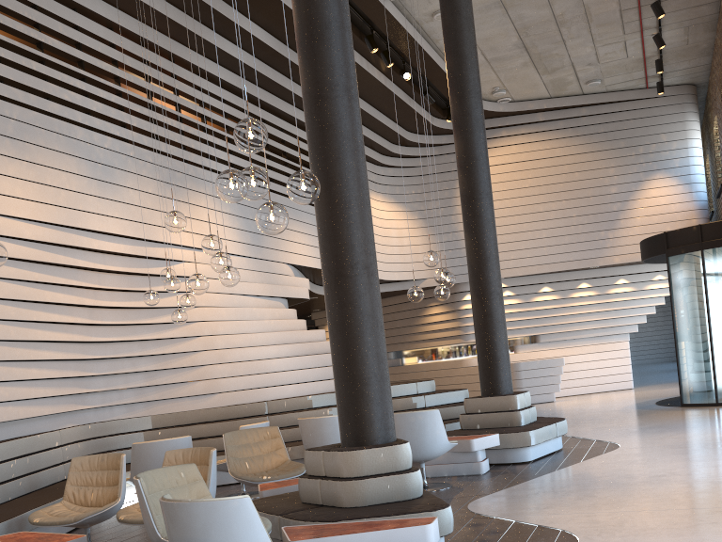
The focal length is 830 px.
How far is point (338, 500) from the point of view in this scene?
200 inches

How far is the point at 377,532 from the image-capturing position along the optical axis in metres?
4.20

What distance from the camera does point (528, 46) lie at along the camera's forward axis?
563 inches

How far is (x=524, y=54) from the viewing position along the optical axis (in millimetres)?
14619

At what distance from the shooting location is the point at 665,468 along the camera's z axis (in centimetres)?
731

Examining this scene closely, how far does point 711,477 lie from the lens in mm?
6602

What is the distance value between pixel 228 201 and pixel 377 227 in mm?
12735

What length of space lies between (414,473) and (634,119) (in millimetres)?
13985

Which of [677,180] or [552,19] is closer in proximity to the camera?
[552,19]

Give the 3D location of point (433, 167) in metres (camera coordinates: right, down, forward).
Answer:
(1.53, -2.15, 17.82)

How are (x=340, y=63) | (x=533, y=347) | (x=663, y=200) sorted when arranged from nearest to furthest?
(x=340, y=63)
(x=663, y=200)
(x=533, y=347)

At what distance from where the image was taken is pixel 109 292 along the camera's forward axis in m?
9.10

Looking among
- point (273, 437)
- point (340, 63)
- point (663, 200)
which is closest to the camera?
point (340, 63)

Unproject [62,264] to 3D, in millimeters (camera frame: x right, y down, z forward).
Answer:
(-2922, -50, 8239)

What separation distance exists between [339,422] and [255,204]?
6.98 m

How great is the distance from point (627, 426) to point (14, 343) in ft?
25.3

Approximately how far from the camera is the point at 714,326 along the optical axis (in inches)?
493

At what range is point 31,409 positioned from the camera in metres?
7.90

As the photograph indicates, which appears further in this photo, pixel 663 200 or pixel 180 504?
pixel 663 200

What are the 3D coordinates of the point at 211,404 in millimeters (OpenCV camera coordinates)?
(-1859, 1643, 10171)

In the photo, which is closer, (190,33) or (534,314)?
(190,33)

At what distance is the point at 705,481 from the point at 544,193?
11.6 meters

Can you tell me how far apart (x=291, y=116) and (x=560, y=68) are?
5265 mm
